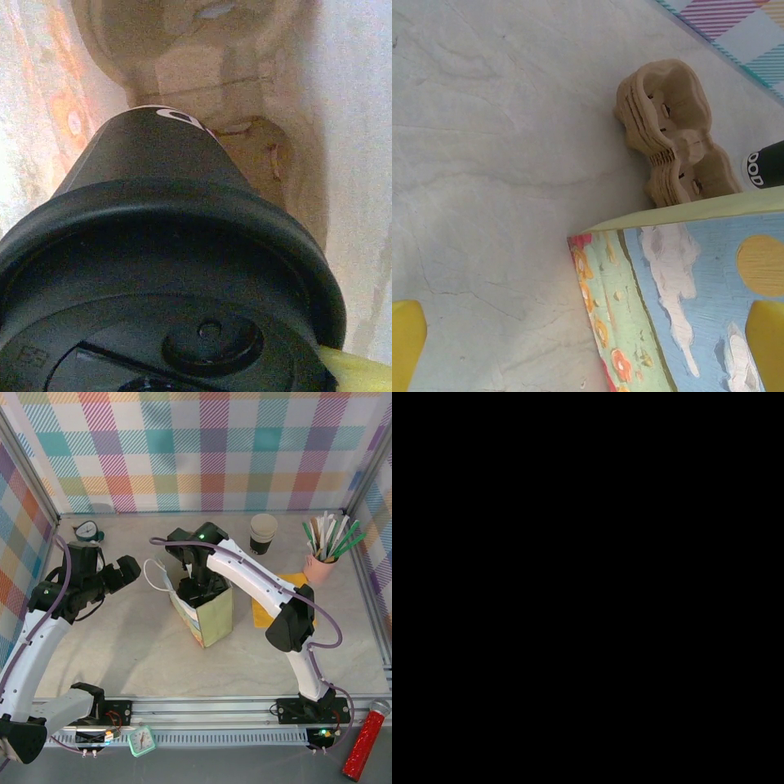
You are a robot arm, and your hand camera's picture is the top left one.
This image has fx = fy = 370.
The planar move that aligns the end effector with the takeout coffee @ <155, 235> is 0.1 centimetres left and 4.0 centimetres up.
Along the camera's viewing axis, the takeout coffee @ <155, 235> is 7.0 centimetres out.
